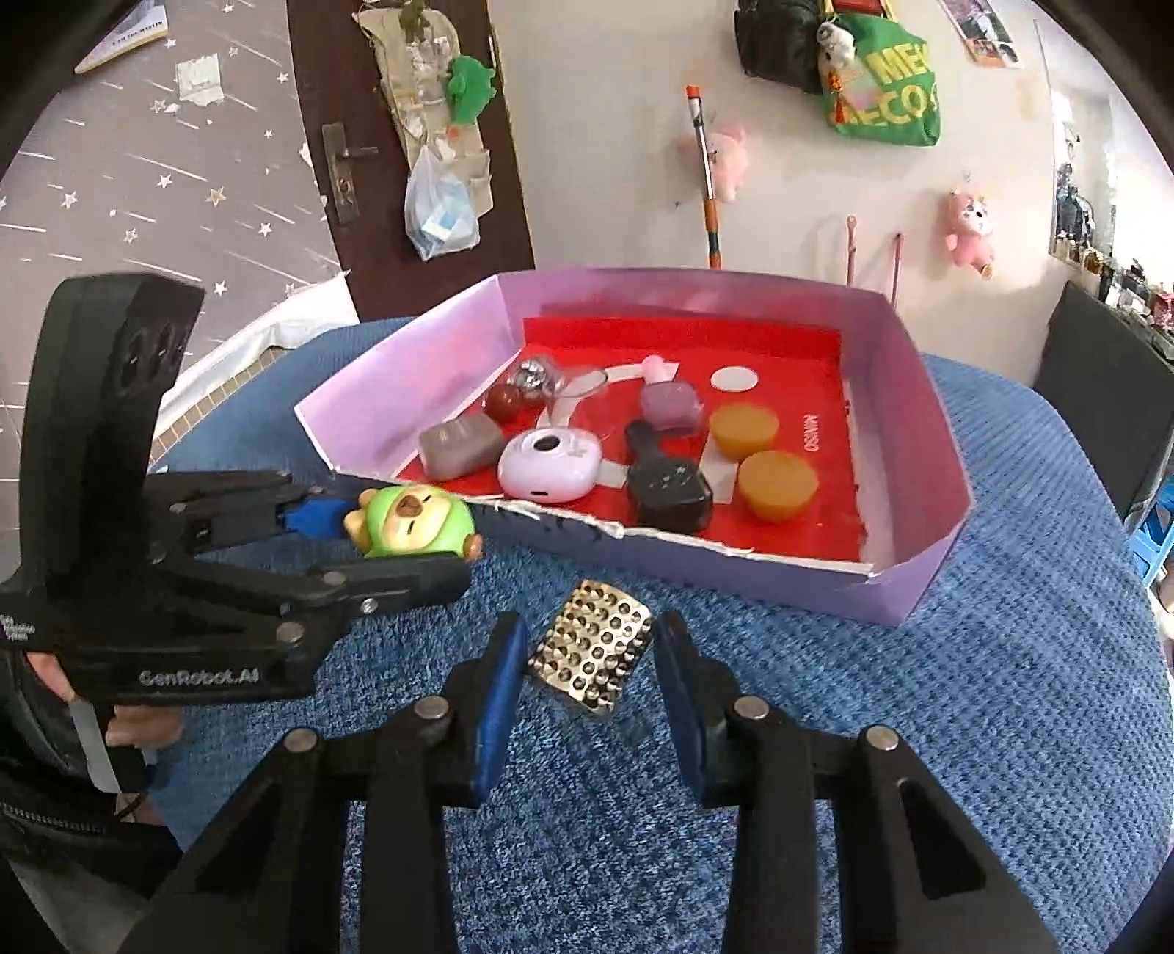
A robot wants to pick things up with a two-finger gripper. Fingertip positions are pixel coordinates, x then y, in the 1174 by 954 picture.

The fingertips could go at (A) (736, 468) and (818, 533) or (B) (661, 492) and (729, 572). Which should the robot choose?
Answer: A

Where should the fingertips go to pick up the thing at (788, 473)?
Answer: [[725, 481], [824, 519]]

